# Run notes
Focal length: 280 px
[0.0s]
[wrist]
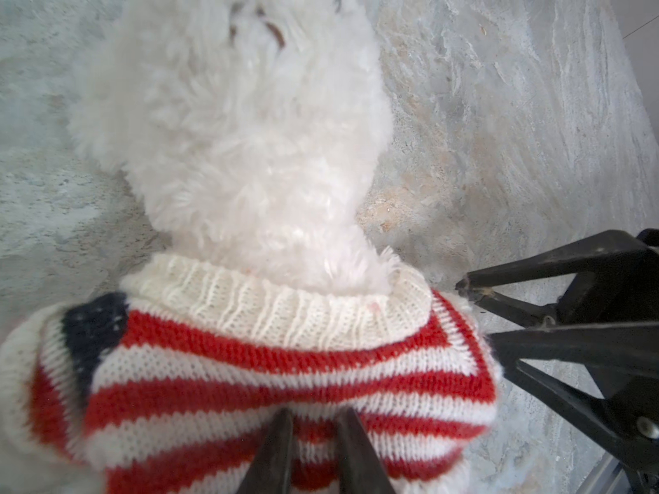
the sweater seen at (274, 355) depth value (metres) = 0.081
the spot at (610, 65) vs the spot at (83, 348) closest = spot at (83, 348)
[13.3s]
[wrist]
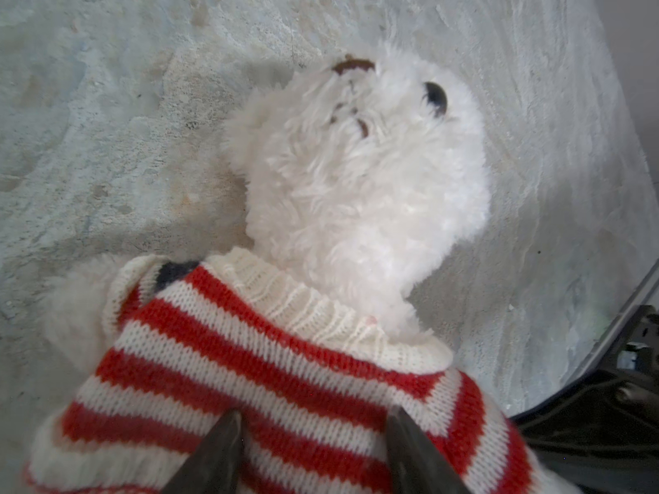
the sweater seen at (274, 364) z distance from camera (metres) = 0.089
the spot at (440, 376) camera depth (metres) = 0.099
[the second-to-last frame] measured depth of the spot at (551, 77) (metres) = 0.344
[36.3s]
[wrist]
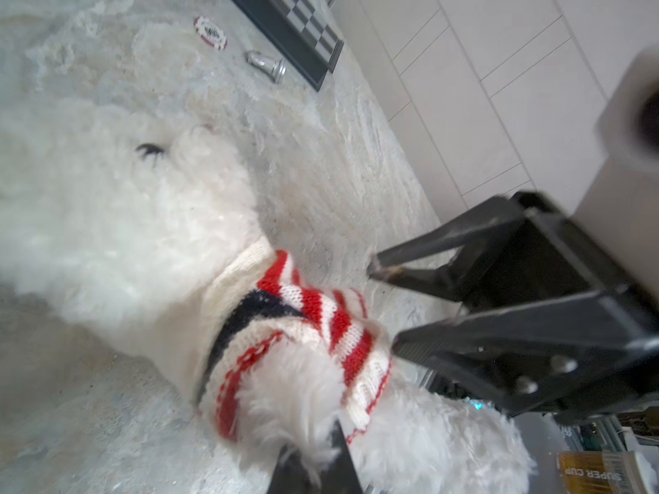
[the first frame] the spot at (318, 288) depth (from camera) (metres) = 0.091
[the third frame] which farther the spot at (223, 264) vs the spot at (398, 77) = spot at (398, 77)
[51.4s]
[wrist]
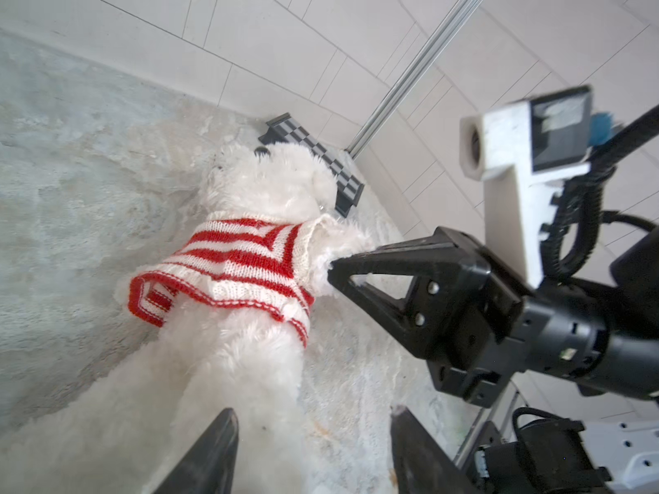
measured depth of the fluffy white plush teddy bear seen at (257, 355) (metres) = 0.143
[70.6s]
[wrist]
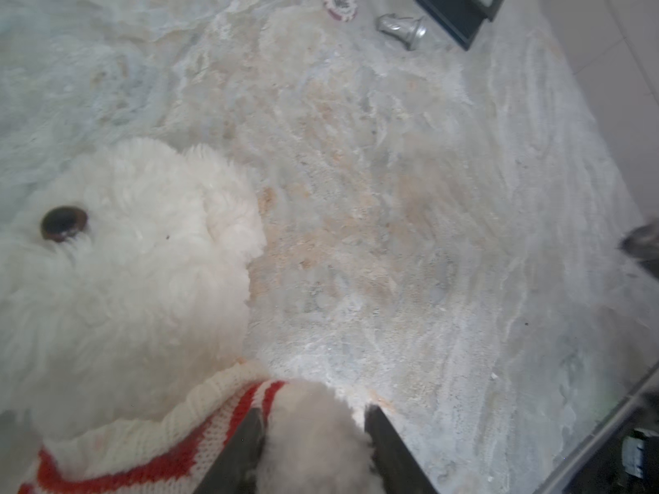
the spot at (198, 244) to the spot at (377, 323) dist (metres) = 0.167
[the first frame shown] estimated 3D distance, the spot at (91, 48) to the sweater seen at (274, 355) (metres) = 0.173
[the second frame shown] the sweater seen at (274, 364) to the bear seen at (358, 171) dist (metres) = 0.071
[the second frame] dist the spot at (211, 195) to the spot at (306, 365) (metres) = 0.114
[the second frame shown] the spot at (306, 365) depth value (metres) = 0.089
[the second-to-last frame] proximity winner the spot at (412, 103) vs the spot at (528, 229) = spot at (528, 229)
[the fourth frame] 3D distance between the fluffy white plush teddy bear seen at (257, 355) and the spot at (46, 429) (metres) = 0.176
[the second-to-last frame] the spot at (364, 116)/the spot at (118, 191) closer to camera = spot at (118, 191)
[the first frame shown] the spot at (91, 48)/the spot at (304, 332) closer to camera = spot at (304, 332)
